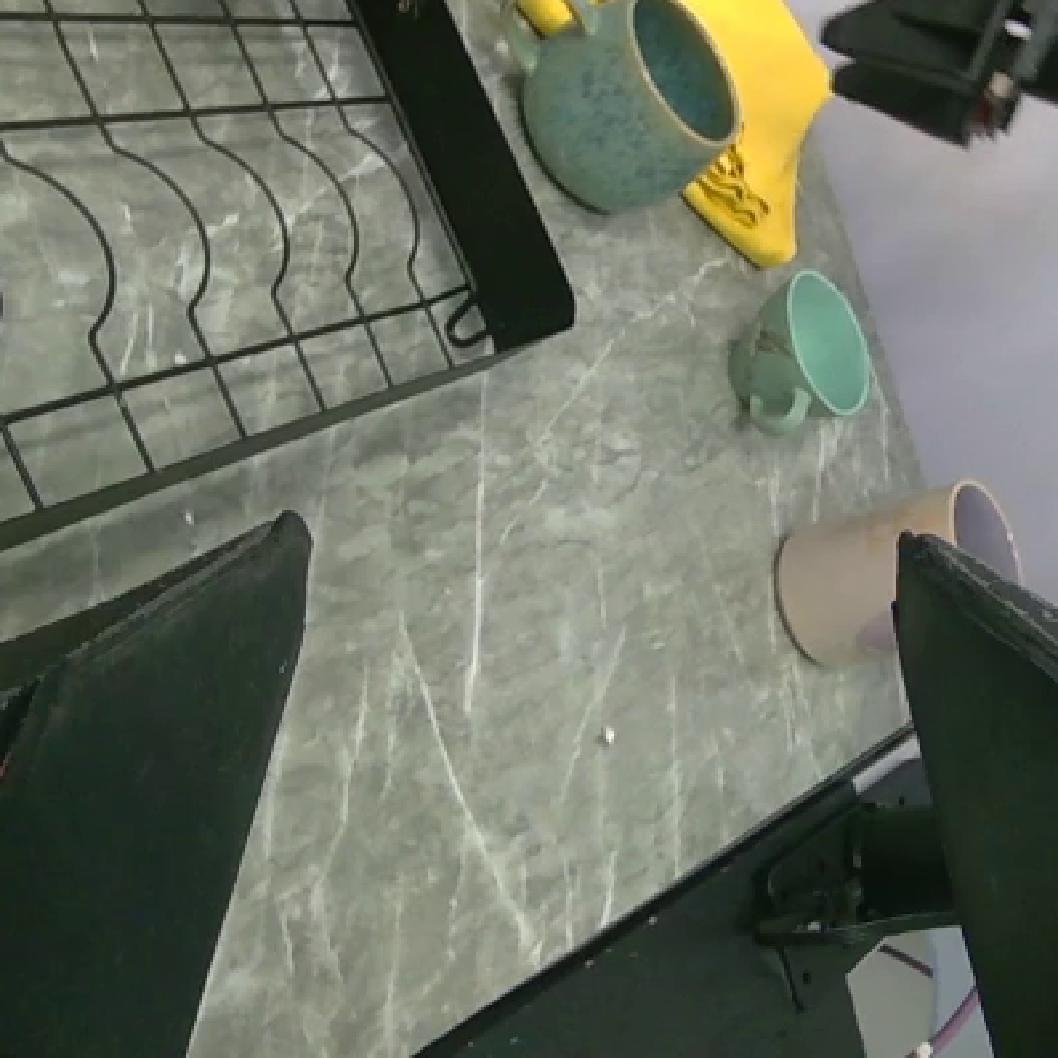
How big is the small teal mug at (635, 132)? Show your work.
True size ≈ 10.3 cm
Opposite edges: (608, 3), (650, 203)
Size in the image = √((650 - 608)² + (203 - 3)²) = 204 px
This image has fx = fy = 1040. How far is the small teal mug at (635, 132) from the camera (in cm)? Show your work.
Distance = focal length · true size / size in the image = 1040 · 10.3 / 204 = 52.5 cm
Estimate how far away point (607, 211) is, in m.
0.59
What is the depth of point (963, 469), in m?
0.82
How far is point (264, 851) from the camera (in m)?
0.34
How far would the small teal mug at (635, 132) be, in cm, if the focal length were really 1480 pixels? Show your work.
Distance = focal length · true size / size in the image = 1480 · 10.3 / 204 = 74.7 cm
